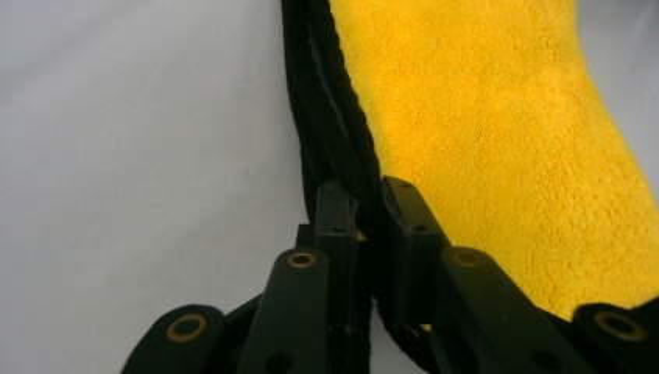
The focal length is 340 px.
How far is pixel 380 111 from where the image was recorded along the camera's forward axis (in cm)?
15.5

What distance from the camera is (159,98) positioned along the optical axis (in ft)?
0.49

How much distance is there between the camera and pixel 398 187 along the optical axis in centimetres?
9.8

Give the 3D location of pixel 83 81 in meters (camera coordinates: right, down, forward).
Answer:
(-0.108, -0.046, 0.147)

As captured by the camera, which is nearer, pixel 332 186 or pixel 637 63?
pixel 332 186

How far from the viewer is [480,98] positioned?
0.525 feet

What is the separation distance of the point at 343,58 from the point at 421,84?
3.9 centimetres

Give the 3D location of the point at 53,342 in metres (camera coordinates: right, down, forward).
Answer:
(-0.094, 0.053, 0.114)

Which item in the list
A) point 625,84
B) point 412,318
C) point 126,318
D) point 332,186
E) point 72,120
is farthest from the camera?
point 625,84

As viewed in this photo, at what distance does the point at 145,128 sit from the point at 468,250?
135 mm

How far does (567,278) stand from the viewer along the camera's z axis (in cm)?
12.0

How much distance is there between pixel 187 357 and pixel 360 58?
145 millimetres

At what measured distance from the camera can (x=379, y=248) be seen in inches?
3.66

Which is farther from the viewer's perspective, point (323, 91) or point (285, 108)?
point (285, 108)

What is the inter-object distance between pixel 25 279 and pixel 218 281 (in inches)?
2.63

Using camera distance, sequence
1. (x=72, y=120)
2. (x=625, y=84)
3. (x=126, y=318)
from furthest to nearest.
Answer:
(x=625, y=84) > (x=72, y=120) > (x=126, y=318)

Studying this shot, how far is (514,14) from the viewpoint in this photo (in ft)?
0.56

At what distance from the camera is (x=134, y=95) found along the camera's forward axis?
0.485 ft

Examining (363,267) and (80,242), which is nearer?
(363,267)

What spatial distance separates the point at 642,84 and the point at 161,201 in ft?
0.81

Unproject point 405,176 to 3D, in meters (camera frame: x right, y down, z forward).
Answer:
(0.030, -0.004, 0.134)

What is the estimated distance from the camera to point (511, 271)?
121 mm
